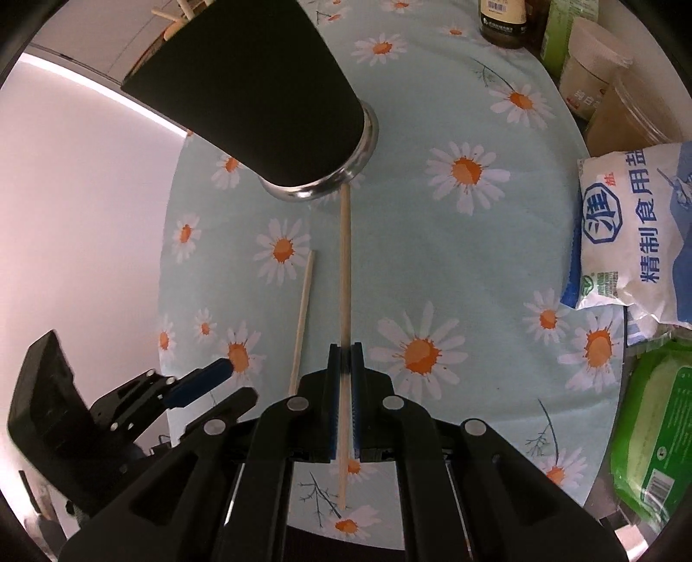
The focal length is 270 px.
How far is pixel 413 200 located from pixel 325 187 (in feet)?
0.23

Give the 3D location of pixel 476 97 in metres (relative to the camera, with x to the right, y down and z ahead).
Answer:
(0.112, -0.159, 0.160)

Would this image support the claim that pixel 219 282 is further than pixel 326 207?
Yes

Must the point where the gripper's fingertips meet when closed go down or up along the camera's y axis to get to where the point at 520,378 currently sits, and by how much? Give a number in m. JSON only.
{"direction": "down", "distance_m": 0.023}

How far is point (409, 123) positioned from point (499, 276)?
13.7cm

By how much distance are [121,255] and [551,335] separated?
154.5 cm

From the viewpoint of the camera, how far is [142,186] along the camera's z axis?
42.71 inches

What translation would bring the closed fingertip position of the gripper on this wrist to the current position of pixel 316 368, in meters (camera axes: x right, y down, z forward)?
(-0.021, 0.024, 0.061)

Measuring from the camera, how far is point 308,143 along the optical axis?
0.15m

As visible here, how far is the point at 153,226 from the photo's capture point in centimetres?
119.1

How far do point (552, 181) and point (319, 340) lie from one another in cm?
21.1

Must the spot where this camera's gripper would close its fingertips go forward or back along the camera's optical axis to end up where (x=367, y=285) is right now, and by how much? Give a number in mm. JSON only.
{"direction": "forward", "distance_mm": 53}

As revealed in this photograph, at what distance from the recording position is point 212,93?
0.300ft

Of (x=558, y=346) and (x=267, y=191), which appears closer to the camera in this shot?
(x=558, y=346)

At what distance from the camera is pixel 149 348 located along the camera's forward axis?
3.713 ft

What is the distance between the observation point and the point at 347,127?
16.6 centimetres

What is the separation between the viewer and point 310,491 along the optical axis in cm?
18.2

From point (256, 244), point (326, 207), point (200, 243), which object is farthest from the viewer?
point (200, 243)

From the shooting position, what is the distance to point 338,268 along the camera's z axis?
7.55 inches

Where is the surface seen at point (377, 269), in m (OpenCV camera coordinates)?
(0.023, -0.012, 0.181)

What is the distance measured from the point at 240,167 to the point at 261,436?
0.853 ft

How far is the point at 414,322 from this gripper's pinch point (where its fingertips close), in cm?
6.1

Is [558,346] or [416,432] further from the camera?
[558,346]

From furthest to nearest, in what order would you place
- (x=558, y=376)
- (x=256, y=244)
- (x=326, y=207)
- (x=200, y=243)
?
(x=200, y=243)
(x=256, y=244)
(x=326, y=207)
(x=558, y=376)

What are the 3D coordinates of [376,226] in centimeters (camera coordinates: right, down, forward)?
(2.3, -4.3, 18.4)

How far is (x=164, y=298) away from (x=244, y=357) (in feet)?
0.50

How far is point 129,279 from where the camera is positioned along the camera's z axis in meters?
1.04
